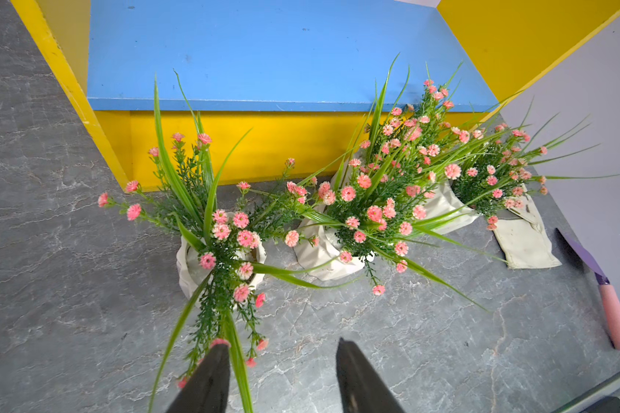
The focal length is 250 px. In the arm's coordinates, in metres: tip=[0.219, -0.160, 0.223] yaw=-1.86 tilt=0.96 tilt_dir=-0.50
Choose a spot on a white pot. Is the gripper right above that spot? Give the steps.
White pot: at (191, 273)
Where the gripper would land: (242, 353)
Gap right in the picture ≈ -0.045 m
Gap up in the picture ≈ 0.061 m
Picture right, in the arm's axes = (cos(yaw), sin(yaw)) = (cos(-1.86), sin(-1.86)) = (-0.285, -0.958)
Picture up, in the arm's axes = (-sin(yaw), cos(yaw)) = (0.958, -0.285)
Move = gap right × picture right + gap up × picture up = -0.045 × (-0.285, -0.958) + 0.061 × (0.958, -0.285) = (0.071, 0.026) m
Goal = tip + move = (0.219, -0.160) + (0.071, 0.026) = (0.290, -0.134) m
Length of the move = √(0.071² + 0.026²) = 0.076 m
Lined up (within 0.02 m)? 0.076 ≥ 0.02, so no
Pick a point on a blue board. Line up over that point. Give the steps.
Blue board: at (292, 56)
Where the gripper would land: (242, 353)
Gap right in the picture ≈ 0.033 m
Gap up in the picture ≈ 0.273 m
Picture right, in the arm's axes = (cos(yaw), sin(yaw)) = (cos(-1.86), sin(-1.86)) = (-0.285, -0.958)
Picture up, in the arm's axes = (-sin(yaw), cos(yaw)) = (0.958, -0.285)
Move = gap right × picture right + gap up × picture up = 0.033 × (-0.285, -0.958) + 0.273 × (0.958, -0.285) = (0.252, -0.109) m
Goal = tip + move = (0.219, -0.160) + (0.252, -0.109) = (0.471, -0.269) m
Length of the move = √(0.252² + (-0.109)²) = 0.275 m
Already lined up (within 0.02 m)? 0.275 ≥ 0.02, so no
